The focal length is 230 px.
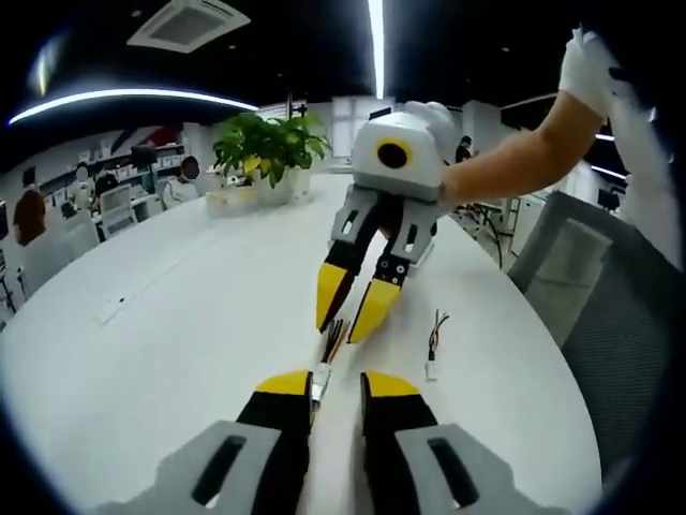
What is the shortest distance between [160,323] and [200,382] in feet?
0.369

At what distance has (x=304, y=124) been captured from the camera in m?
0.592

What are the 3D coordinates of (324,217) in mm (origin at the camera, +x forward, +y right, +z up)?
(553, -40, 123)

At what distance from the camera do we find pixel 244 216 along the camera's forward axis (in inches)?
23.38

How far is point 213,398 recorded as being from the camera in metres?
0.131

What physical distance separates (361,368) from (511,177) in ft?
0.949

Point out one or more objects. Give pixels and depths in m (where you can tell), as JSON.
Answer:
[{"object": "white table", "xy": [193, 322], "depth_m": 0.204}, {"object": "thin cable", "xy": [334, 339]}, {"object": "potted plant", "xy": [268, 150], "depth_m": 0.562}, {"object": "grey mesh chair", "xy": [600, 311]}]

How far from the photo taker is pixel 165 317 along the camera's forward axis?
20.6 cm

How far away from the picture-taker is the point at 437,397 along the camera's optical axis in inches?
5.40

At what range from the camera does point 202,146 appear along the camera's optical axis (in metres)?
4.660

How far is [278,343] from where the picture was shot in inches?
7.48

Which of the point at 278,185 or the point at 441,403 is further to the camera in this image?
the point at 278,185

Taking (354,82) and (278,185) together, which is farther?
(354,82)

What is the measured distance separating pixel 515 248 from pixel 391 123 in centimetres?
303.4

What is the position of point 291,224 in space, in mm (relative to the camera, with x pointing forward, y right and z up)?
(498, -111, 95)

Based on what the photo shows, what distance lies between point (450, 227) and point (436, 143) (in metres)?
0.409

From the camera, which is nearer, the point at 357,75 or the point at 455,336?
the point at 455,336

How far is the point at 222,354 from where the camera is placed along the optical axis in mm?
172
